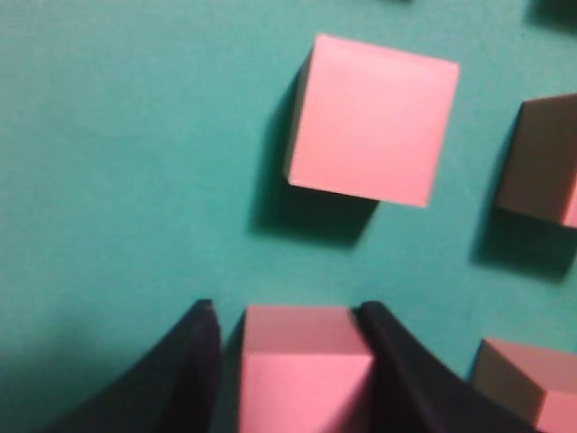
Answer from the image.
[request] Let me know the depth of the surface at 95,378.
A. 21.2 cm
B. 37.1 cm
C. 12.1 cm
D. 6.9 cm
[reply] C
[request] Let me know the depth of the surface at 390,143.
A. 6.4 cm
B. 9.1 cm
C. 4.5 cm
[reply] B
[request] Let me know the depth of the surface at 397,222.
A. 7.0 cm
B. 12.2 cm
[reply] B
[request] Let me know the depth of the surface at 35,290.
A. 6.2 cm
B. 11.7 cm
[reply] B
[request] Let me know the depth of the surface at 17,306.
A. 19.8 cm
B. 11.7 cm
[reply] B
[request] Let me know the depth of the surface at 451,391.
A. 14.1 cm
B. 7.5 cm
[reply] B
